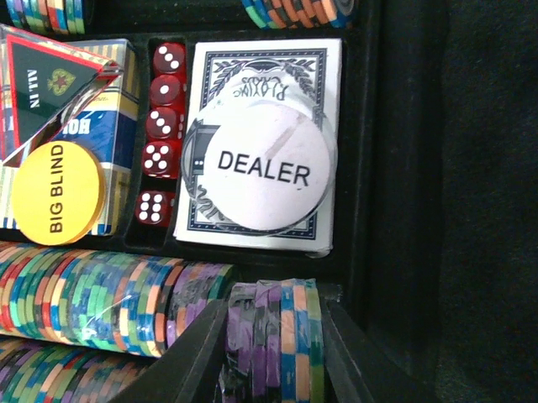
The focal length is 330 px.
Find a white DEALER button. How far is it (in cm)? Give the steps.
Location: (267, 170)
Edge pixels: (232, 220), (303, 114)
Span in pixels = sqrt((303 - 232)^2 + (220 - 114)^2) = 128 px
Real span ≈ 4.7 cm
Depth = focal length * real span / span in pixels = 330 * 4.7 / 128 = 12.1 cm
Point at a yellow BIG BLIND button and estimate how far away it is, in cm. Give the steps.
Location: (59, 184)
Edge pixels: (50, 245), (67, 142)
Span in pixels = sqrt((67 - 50)^2 + (245 - 142)^2) = 104 px
Real span ≈ 4.6 cm
Depth = focal length * real span / span in pixels = 330 * 4.6 / 104 = 14.6 cm
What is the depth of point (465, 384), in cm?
10.3
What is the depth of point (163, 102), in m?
0.154
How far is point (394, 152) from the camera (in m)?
0.118
